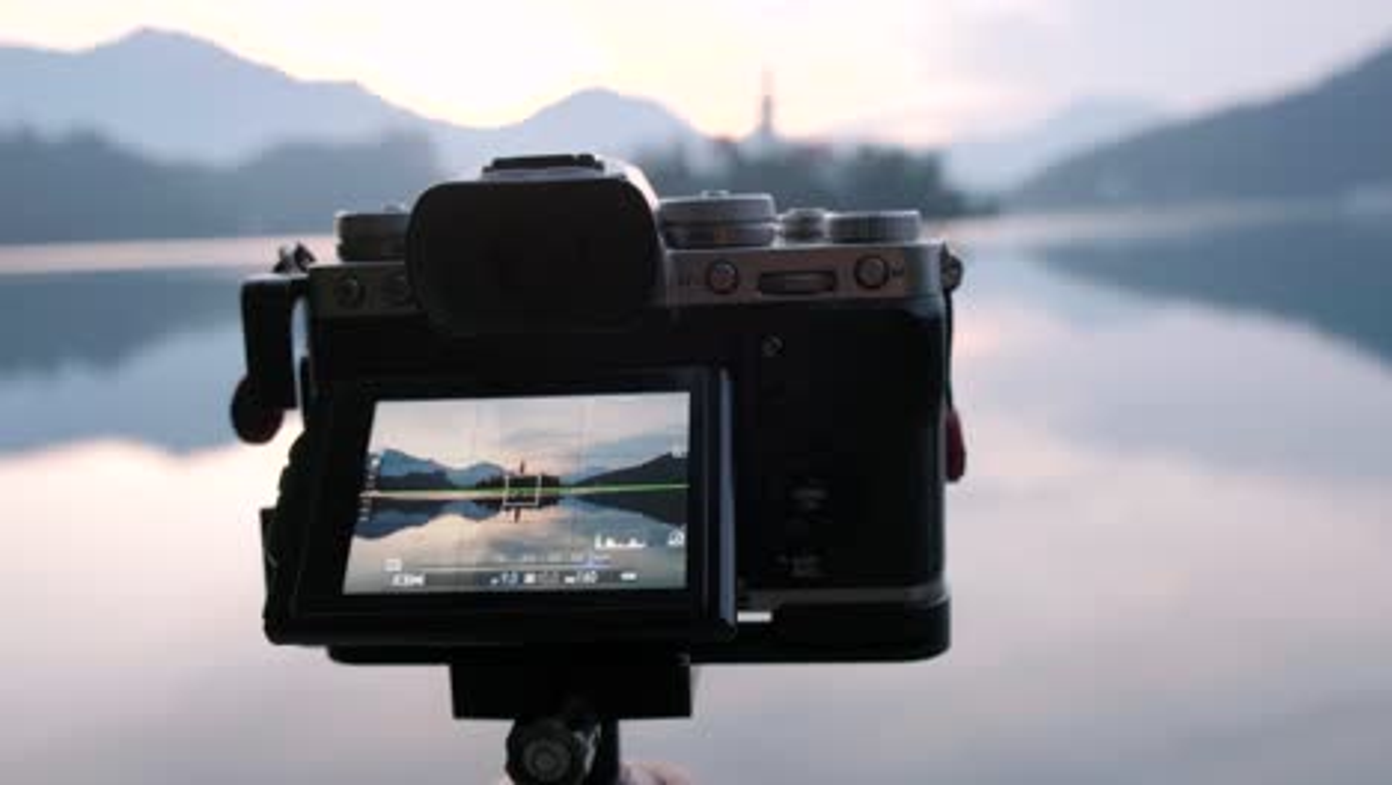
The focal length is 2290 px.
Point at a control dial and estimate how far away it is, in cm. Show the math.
Position in the image: (718, 221)
Opposite edges: (658, 221), (777, 218)
Size in pixels = sqrt((777 - 658)^2 + (221 - 218)^2) = 119 px
Actual size ≈ 2.3 cm
Depth = focal length * actual size / size in pixels = 2290 * 2.3 / 119 = 44.3 cm
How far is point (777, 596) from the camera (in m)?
0.450
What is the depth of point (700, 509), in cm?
42.1
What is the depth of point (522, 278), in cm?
43.8
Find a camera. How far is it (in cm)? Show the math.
Position in the image: (608, 429)
Opposite edges: (233, 417), (947, 429)
Size in pixels = sqrt((947 - 233)^2 + (429 - 417)^2) = 714 px
Actual size ≈ 13.7 cm
Depth = focal length * actual size / size in pixels = 2290 * 13.7 / 714 = 43.9 cm
